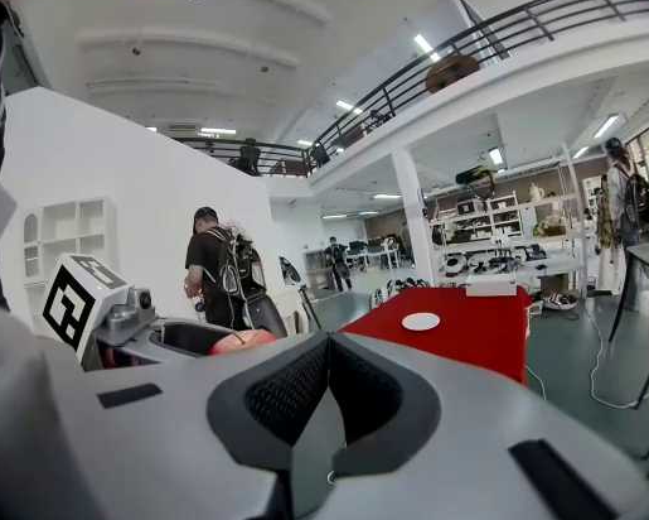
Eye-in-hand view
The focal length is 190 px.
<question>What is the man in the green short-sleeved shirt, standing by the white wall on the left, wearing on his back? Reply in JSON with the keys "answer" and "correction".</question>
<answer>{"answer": "a backpack", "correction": "His shirt is black, not green."}</answer>
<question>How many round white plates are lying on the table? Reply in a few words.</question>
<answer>One plate</answer>
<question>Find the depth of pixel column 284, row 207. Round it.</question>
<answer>5.5 m.</answer>
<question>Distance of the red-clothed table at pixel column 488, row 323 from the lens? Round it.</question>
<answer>0.5 m.</answer>
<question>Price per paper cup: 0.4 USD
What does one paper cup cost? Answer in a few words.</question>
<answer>0.4 USD</answer>
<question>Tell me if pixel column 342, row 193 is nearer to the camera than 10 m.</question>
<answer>Yes.</answer>
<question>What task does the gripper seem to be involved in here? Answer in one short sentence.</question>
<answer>It may be carrying or moving the reddish, apple-like item seen just behind its jaws, though the exact task isn't clear.</answer>
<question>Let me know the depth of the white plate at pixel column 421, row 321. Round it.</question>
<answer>0.7 m.</answer>
